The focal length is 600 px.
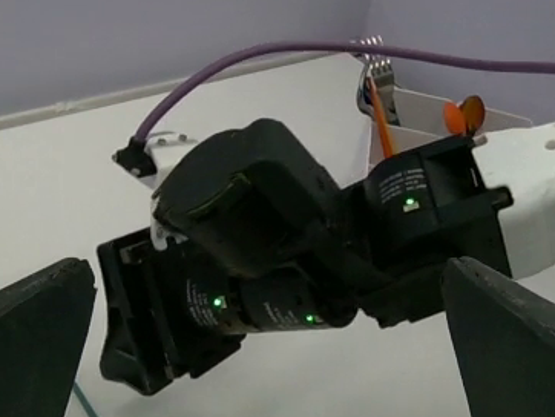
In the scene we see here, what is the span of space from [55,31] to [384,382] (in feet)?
1.80

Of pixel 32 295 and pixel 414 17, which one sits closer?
pixel 32 295

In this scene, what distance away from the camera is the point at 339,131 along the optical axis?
848mm

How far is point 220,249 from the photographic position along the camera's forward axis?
0.29m

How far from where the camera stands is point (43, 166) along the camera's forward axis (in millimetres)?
677

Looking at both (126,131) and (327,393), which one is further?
(126,131)

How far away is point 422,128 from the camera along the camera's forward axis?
2.308 ft

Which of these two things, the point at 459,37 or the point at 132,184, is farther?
the point at 459,37

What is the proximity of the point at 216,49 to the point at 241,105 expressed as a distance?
0.11 metres

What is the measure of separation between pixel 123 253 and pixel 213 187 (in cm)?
11.0

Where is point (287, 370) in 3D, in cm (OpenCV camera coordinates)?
(0.9, 14.5, 53.9)

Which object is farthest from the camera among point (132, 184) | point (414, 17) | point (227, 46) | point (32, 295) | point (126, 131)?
point (414, 17)

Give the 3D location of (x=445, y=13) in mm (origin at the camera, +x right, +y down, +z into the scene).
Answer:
(265, -309, 936)

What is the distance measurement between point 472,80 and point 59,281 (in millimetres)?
906

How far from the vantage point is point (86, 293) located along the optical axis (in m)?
0.15

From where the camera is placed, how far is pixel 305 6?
958 millimetres

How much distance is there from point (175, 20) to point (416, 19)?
0.41 m

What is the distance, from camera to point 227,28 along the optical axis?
887 mm

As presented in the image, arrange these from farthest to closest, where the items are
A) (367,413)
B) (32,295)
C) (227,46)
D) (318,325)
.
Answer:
(227,46) > (367,413) > (318,325) > (32,295)

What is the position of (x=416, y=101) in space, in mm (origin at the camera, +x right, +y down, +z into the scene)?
(161, -123, 690)

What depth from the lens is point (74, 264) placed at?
144 mm

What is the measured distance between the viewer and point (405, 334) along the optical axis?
1.953ft

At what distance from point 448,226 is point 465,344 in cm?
15.4
